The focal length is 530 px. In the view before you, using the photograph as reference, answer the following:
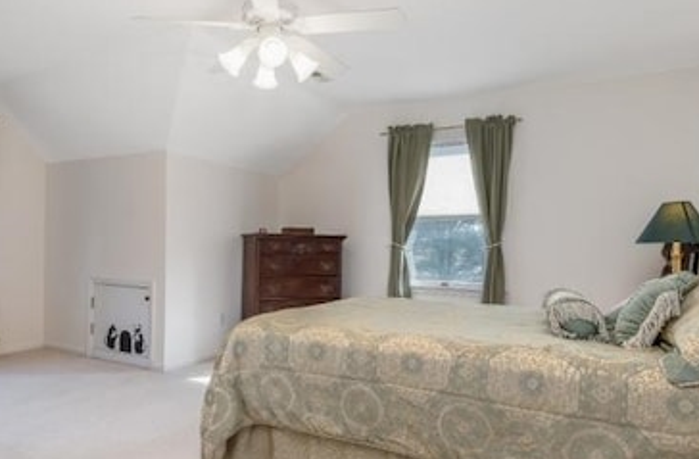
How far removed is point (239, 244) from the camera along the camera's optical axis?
5530mm

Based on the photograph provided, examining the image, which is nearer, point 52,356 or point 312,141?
point 52,356

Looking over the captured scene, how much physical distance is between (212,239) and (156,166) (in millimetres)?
914

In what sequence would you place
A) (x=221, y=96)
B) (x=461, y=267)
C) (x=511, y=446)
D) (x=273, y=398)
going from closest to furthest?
(x=511, y=446)
(x=273, y=398)
(x=221, y=96)
(x=461, y=267)

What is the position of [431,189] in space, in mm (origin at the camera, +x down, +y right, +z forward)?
(-376, 759, 5491)

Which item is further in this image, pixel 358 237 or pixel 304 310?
pixel 358 237

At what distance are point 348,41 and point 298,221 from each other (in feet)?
8.07

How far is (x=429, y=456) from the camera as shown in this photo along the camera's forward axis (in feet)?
6.29

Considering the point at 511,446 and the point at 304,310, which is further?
the point at 304,310

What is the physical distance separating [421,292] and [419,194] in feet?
3.17

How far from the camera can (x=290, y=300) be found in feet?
17.1

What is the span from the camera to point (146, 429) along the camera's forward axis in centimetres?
301

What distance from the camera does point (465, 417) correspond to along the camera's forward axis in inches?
73.5

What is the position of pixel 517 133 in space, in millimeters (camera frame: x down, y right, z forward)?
(-832, 1449, 5123)

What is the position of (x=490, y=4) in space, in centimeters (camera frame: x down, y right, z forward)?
(-132, 80, 346)

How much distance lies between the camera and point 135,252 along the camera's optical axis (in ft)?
15.5

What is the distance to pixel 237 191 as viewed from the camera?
217 inches

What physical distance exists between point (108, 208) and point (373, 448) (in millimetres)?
3860

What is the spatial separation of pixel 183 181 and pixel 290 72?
1.38 meters

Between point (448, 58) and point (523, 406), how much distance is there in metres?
3.14

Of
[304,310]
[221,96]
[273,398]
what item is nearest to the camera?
[273,398]

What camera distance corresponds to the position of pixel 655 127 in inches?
186

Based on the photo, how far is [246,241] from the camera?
5273mm
